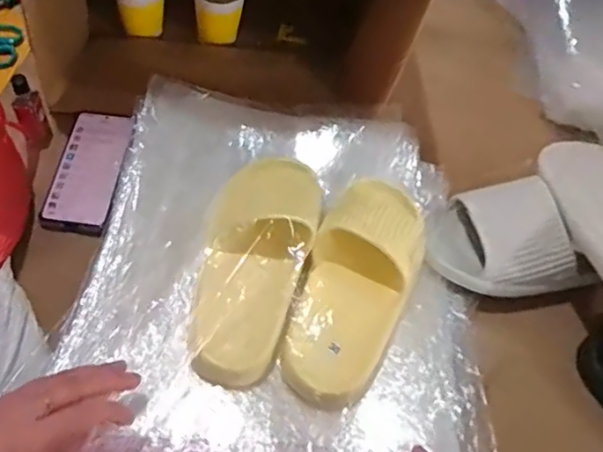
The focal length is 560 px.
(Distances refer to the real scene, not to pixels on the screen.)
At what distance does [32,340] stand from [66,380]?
0.102 meters

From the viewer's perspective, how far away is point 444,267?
1.971ft

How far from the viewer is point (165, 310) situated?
0.508 m

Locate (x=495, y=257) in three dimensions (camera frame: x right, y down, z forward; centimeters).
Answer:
(19.4, 3.1, 60.2)

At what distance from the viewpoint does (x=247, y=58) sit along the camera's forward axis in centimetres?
76.9

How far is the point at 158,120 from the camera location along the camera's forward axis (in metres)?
0.582

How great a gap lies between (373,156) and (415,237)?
0.133 meters

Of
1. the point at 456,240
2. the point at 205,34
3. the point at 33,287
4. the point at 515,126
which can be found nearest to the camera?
the point at 33,287

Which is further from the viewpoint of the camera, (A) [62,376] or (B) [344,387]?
(B) [344,387]

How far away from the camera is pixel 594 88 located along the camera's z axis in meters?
0.756

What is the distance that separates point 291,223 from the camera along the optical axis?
1.688ft

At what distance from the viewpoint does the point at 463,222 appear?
0.633 m

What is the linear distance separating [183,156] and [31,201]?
7.07 inches

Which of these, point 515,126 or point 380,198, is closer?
point 380,198

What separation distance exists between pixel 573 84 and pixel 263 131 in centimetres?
41.1

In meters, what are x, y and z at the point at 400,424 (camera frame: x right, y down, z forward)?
(0.081, 0.166, 0.492)

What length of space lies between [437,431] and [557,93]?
51.3cm

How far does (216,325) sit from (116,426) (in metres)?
0.113

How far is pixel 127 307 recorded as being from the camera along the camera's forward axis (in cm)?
49.8

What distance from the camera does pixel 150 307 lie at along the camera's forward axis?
1.657 ft

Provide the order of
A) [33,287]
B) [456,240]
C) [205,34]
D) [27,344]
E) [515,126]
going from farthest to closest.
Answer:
[515,126], [205,34], [456,240], [33,287], [27,344]

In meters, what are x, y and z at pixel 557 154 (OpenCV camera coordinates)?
(0.285, -0.083, 0.670)

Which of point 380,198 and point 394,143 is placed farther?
point 394,143
